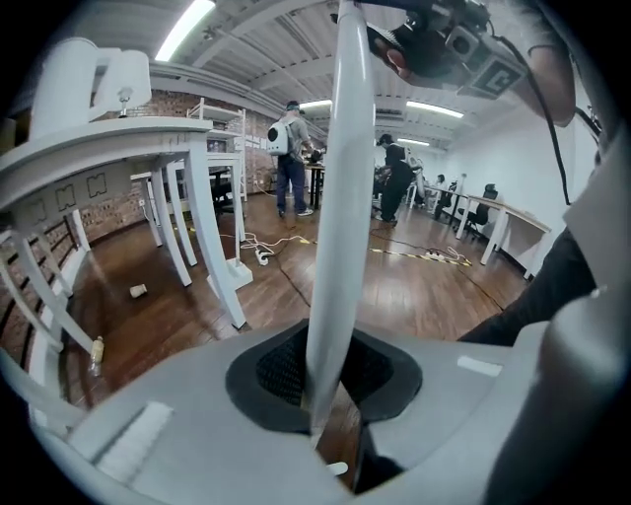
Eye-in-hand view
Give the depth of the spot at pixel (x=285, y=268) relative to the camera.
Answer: About 1.01 m.
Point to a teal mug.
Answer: This photo doesn't show any teal mug.
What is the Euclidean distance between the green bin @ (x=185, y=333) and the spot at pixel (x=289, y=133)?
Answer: I don't see the green bin anywhere in the frame.
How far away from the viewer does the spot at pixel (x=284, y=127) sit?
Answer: About 1.57 m.
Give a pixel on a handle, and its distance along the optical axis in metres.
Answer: (x=341, y=197), 0.06 m
